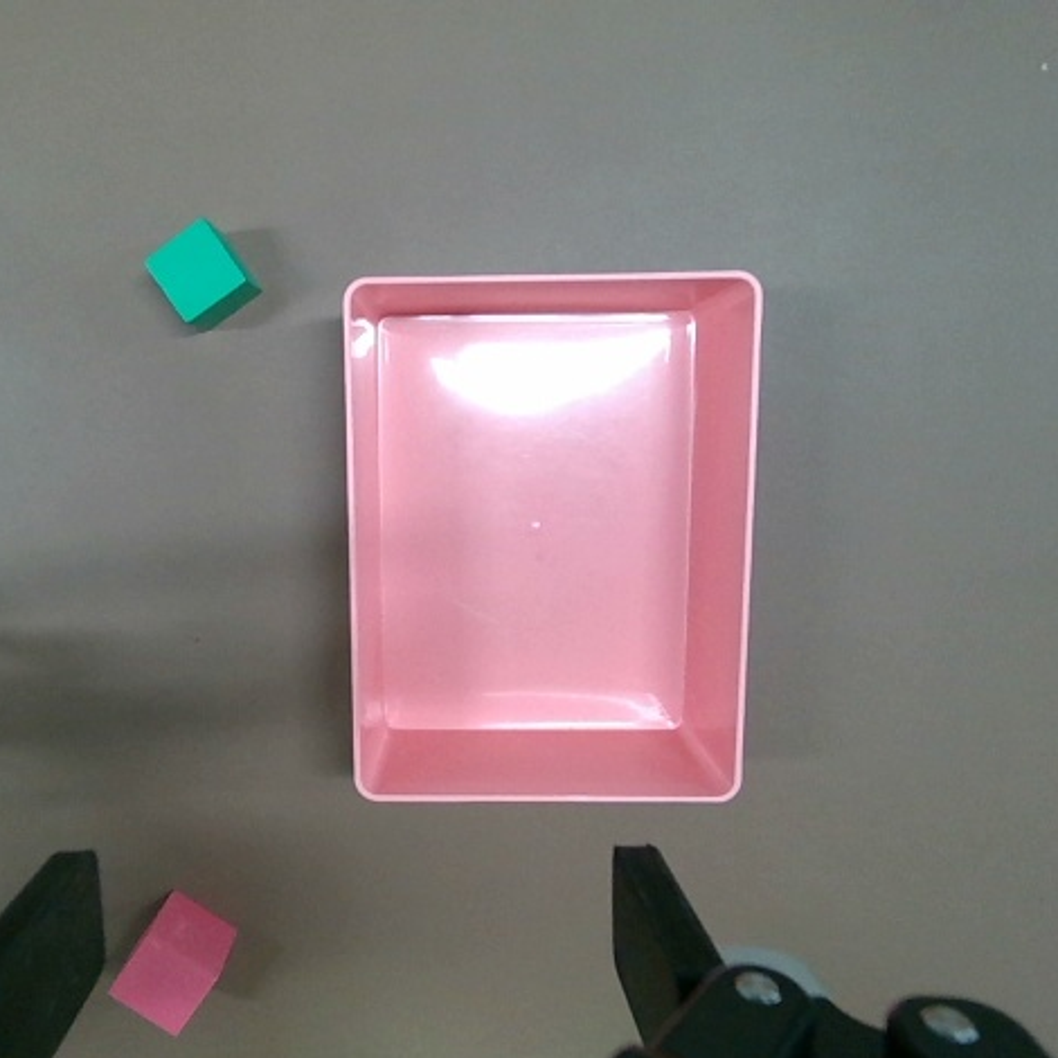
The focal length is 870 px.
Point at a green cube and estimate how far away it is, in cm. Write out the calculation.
Location: (201, 271)
Edges: (174, 238), (228, 315)
Apparent size = √((228 − 174)² + (315 − 238)²) = 94 px
Actual size ≈ 5.9 cm
Distance from the camera = focal length × actual size / apparent size = 870 × 5.9 / 94 = 54.6 cm
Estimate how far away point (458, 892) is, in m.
0.670
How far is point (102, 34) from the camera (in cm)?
58.8
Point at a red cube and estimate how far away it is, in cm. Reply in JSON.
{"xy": [174, 962], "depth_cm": 62.8}
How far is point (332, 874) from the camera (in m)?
0.674
